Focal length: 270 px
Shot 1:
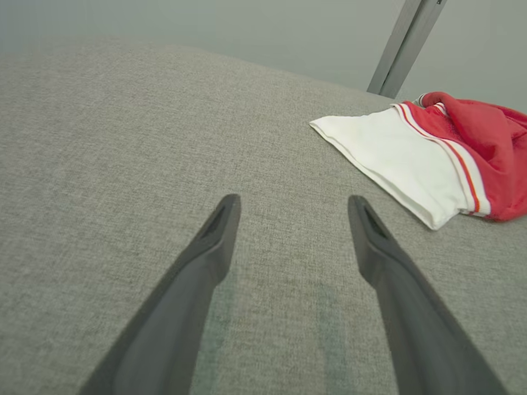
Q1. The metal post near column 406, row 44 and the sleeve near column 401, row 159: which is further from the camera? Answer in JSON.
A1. {"estimate": "metal post"}

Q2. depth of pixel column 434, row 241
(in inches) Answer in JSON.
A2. {"estimate_in": 6.5}

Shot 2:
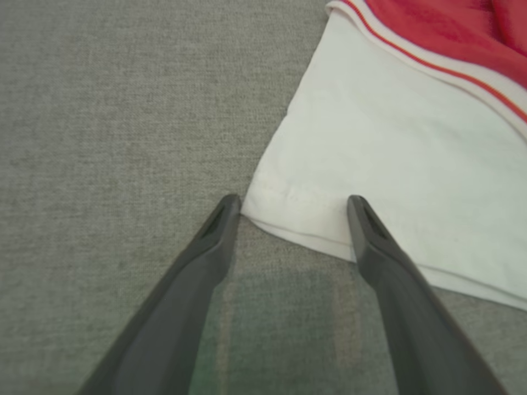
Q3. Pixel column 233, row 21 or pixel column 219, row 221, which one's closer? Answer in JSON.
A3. {"estimate": "pixel column 219, row 221"}

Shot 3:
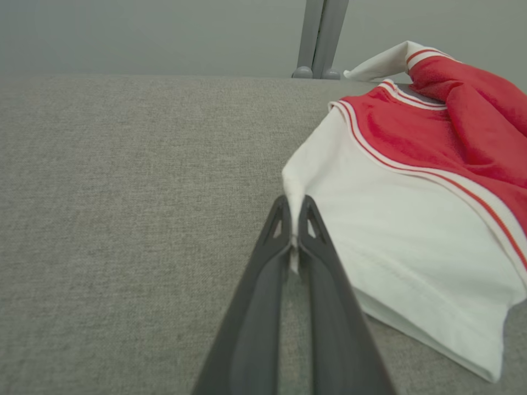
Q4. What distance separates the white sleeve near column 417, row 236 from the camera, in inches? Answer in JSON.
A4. {"estimate_in": 5.3}

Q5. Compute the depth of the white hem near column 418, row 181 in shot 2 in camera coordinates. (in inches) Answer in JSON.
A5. {"estimate_in": 4.1}

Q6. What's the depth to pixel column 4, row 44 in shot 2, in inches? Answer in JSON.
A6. {"estimate_in": 4.8}

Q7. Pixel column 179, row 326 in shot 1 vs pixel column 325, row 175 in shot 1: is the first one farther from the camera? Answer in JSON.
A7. {"estimate": false}

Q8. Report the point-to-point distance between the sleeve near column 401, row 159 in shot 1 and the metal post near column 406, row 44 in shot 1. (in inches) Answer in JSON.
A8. {"estimate_in": 19.1}

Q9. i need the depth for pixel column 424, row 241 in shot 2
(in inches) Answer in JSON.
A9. {"estimate_in": 3.8}

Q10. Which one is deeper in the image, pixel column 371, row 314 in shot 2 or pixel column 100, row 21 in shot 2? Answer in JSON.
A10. {"estimate": "pixel column 100, row 21 in shot 2"}

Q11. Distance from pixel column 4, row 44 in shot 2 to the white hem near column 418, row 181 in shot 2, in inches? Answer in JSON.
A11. {"estimate_in": 7.7}

